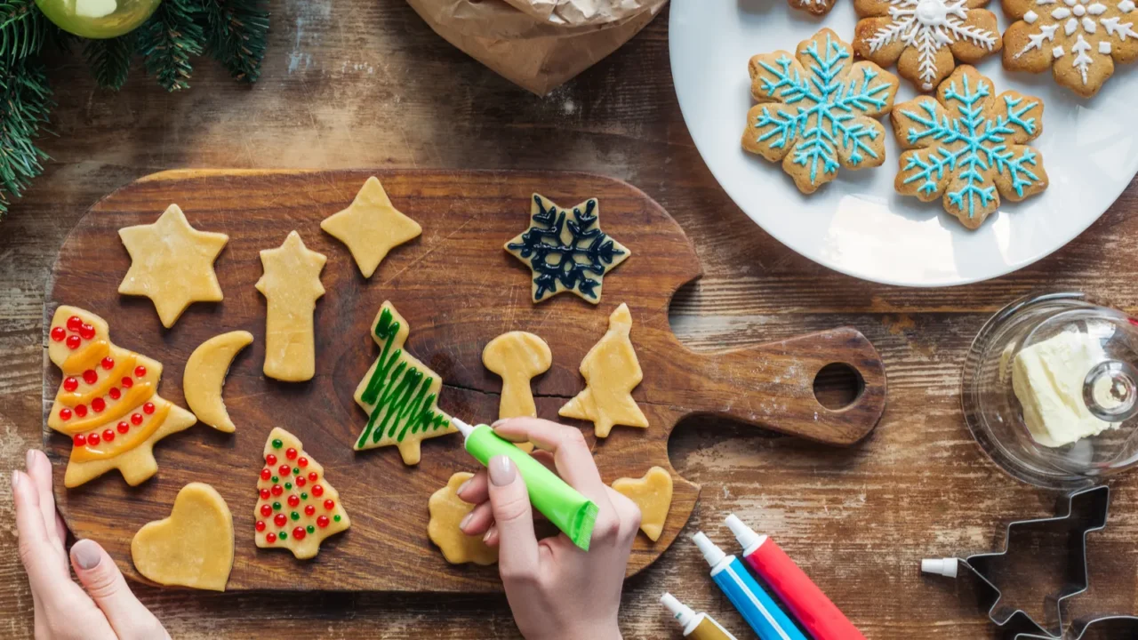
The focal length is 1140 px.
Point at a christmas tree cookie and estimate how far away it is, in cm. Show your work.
Location: (107, 401)
Edge pixels: (64, 305), (139, 481)
Size in pixels = sqrt((139 - 64)^2 + (481 - 305)^2) = 191 px
True size: about 9.9 cm
Distance from the camera = focal length * true size / size in pixels = 1140 * 9.9 / 191 = 59.1 cm
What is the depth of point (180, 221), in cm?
59.5
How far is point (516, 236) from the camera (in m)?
0.604
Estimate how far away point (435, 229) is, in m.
0.605
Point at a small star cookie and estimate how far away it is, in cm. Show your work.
Location: (172, 264)
Edge pixels: (155, 222), (188, 305)
Size in pixels = sqrt((188 - 155)^2 + (305 - 222)^2) = 89 px
True size: about 4.7 cm
Distance from the camera = focal length * true size / size in pixels = 1140 * 4.7 / 89 = 60.2 cm
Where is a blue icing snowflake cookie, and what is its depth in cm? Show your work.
Location: (818, 110)
Edge pixels: (743, 133), (896, 87)
Size in pixels = sqrt((896 - 743)^2 + (133 - 87)^2) = 160 px
True size: about 8.4 cm
Distance from the camera = focal length * true size / size in pixels = 1140 * 8.4 / 160 = 59.9 cm
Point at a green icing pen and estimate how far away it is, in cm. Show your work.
Location: (536, 483)
Edge pixels: (451, 418), (592, 531)
Size in pixels = sqrt((592 - 451)^2 + (531 - 418)^2) = 181 px
True size: about 8.5 cm
Distance from the camera = focal length * true size / size in pixels = 1140 * 8.5 / 181 = 53.5 cm
